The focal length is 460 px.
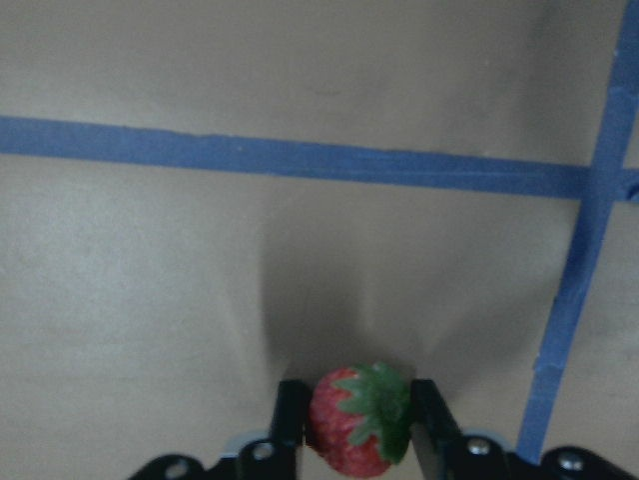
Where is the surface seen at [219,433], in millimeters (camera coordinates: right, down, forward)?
(-34, 64, 154)

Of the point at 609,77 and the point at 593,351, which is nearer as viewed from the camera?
the point at 609,77

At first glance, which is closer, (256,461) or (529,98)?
(256,461)

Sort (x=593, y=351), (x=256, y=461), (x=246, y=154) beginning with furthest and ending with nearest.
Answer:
1. (x=593, y=351)
2. (x=246, y=154)
3. (x=256, y=461)

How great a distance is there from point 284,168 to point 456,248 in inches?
2.27

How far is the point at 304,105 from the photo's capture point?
127mm

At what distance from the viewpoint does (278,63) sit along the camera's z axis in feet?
0.41

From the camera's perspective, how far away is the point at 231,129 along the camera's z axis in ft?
0.42

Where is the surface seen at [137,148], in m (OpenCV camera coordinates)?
(-0.050, -0.026, 0.127)

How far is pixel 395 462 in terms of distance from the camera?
130 mm

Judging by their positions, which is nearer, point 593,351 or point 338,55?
point 338,55

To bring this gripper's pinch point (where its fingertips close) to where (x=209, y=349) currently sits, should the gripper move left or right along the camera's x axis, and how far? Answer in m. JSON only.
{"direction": "left", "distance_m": 0.047}

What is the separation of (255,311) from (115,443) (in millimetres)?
66

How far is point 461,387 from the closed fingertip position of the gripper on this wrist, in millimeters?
37

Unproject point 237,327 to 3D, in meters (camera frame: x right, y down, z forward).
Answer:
(-0.026, 0.027, 0.144)

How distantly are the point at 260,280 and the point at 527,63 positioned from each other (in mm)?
98

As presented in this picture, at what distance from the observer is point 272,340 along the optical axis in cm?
14.6

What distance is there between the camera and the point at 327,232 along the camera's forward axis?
0.451 feet

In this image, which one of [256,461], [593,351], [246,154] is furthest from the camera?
[593,351]

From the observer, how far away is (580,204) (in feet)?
0.46

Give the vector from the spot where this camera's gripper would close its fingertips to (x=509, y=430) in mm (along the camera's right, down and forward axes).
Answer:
(54, 8, 1)

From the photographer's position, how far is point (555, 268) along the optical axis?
0.477 feet

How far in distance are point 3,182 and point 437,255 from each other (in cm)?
12.6

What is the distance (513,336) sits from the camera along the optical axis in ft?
0.50

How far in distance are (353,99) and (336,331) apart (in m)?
0.07

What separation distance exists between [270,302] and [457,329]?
0.200 feet
